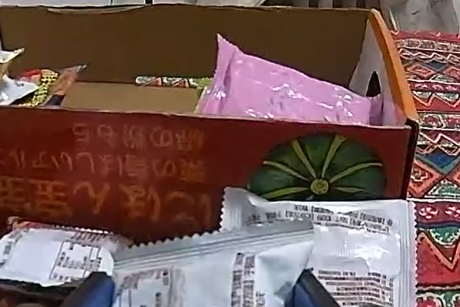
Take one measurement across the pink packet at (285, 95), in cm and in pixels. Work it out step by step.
True size ≈ 8.2 cm
Edges: (214, 75), (371, 120)
Apparent size = √((371 - 214)² + (120 - 75)²) = 163 px
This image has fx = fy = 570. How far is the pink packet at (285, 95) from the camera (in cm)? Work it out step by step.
Depth = focal length · true size / apparent size = 570 · 8.2 / 163 = 28.7 cm
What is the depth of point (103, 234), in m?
0.259
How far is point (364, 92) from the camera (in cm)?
37.9
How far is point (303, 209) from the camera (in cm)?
22.2
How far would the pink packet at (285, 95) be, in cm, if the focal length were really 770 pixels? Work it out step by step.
Depth = focal length · true size / apparent size = 770 · 8.2 / 163 = 38.7 cm
